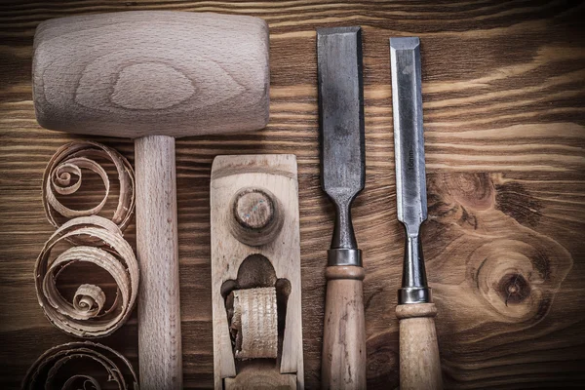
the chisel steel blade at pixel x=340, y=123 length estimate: 11.4 cm
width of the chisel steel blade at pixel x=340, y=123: 2.1 cm
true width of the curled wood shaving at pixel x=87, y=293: 5.2 cm
